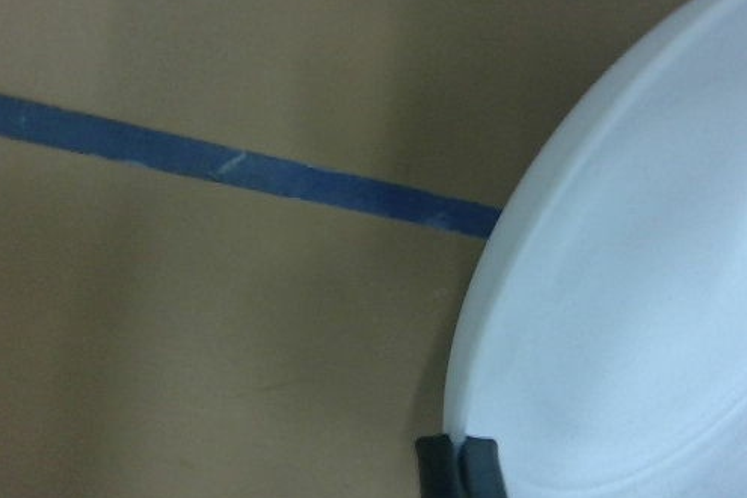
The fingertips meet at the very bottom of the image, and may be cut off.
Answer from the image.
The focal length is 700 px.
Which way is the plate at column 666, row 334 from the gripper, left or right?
right

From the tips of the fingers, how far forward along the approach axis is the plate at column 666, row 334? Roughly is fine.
about 6 cm

